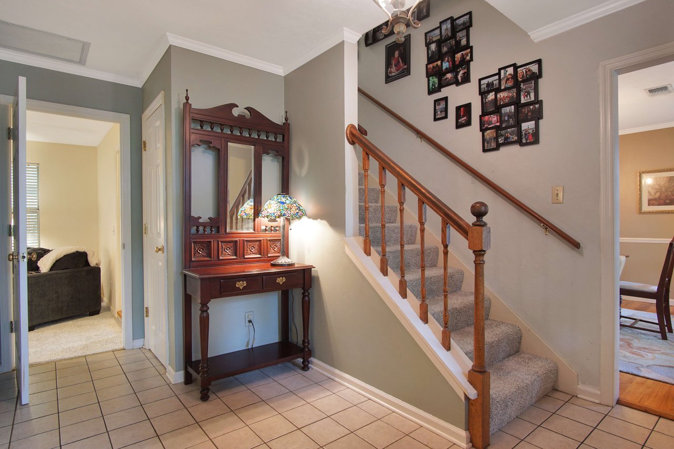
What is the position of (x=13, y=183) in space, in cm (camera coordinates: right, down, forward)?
(-216, -27, 244)

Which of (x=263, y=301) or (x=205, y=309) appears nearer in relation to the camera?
(x=205, y=309)

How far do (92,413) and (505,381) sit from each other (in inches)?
96.2

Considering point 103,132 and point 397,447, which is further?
point 103,132

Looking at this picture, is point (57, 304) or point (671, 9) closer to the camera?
point (671, 9)

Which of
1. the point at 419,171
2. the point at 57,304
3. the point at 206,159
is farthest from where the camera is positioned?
the point at 57,304

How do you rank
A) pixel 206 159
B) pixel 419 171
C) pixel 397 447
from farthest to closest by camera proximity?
pixel 419 171 → pixel 206 159 → pixel 397 447

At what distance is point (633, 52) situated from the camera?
6.81ft

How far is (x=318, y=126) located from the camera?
2.80 metres

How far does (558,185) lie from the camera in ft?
7.96

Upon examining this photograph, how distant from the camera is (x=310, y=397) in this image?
2348 mm

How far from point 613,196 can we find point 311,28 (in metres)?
2.22

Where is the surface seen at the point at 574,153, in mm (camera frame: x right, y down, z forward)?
(1527, -454, 2346)

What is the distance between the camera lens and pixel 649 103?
4.17m

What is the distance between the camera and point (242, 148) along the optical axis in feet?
9.53

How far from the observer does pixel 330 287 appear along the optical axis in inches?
105

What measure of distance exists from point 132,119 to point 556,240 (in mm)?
3598

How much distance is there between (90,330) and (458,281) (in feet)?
12.6

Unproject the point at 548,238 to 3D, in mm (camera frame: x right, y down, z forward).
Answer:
(1435, 96, 2467)

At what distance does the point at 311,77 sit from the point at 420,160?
1207 millimetres

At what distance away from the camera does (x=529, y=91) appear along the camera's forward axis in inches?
100.0

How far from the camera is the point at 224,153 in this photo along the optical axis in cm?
278

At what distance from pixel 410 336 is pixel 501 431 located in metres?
0.67
